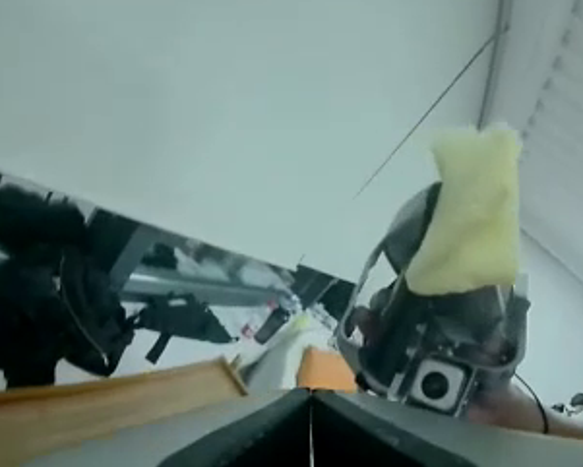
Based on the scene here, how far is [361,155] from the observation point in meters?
1.19

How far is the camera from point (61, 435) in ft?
0.83

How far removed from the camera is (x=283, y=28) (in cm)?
59.9

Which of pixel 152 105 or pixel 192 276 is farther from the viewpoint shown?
pixel 192 276

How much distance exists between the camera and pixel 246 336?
4.090 ft

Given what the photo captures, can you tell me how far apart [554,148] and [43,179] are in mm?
3181

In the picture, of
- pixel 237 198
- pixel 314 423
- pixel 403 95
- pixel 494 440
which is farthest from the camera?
pixel 403 95

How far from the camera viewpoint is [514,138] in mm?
102

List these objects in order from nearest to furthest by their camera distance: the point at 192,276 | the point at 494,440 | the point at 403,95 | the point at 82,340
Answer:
the point at 494,440 < the point at 82,340 < the point at 403,95 < the point at 192,276

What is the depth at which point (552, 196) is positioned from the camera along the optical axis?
7.883 ft

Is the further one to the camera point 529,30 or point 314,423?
point 529,30

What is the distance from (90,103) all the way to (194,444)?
0.58 meters

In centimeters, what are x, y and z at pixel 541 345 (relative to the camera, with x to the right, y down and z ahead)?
(292.4, 129.3, 261.8)

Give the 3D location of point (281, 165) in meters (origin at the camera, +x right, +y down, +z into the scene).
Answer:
(-0.031, -0.213, 0.907)

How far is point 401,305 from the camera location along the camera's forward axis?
15.9cm

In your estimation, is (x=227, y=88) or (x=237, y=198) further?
(x=237, y=198)

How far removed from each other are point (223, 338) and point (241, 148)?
0.77m

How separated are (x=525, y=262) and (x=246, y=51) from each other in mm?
3815

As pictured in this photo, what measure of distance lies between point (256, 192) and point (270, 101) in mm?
288

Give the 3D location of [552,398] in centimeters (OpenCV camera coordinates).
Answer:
(305.9, 190.7, 238.7)

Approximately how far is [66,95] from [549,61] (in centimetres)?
235.6

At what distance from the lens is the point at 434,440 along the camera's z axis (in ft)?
0.20

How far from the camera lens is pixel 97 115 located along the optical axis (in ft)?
1.54
